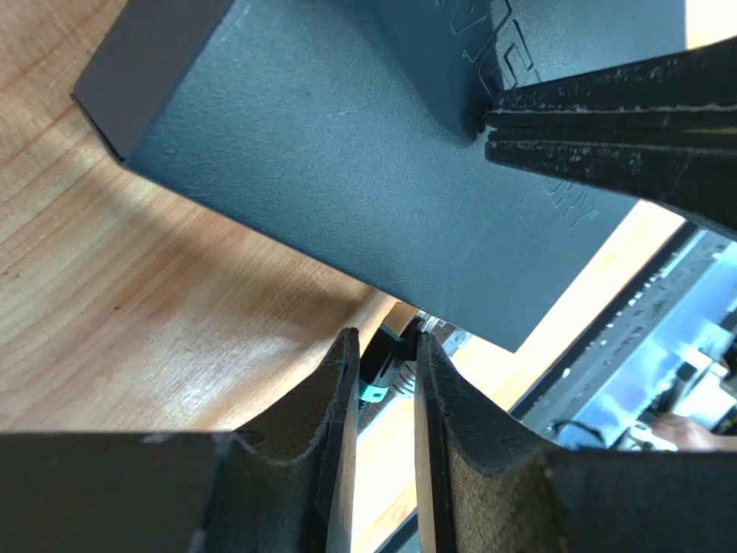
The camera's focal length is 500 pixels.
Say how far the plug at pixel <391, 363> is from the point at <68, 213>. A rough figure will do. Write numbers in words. ninety-four millimetres
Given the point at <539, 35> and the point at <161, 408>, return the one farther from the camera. the point at <161, 408>
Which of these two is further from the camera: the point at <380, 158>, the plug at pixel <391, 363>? the plug at pixel <391, 363>
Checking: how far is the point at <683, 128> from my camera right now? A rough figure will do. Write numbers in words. sixty-two millimetres
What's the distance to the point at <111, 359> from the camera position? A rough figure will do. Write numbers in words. one hundred seven millimetres
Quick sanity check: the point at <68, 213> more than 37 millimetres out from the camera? yes
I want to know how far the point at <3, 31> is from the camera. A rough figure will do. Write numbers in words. sixty-seven millimetres
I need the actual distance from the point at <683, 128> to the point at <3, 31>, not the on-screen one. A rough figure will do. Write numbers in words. eighty-nine millimetres
